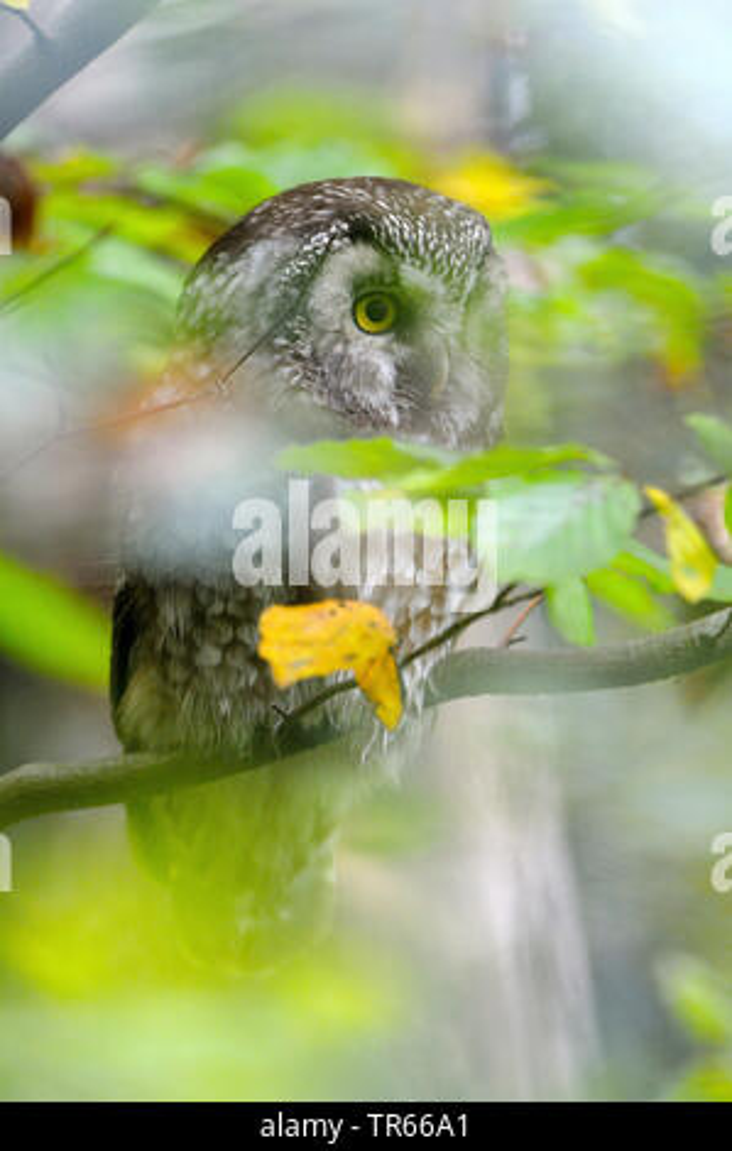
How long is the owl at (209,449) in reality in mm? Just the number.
270
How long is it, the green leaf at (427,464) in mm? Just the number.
81
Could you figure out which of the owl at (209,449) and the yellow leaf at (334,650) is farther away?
owl
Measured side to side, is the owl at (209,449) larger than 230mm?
nope
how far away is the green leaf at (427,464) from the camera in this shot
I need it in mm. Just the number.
467
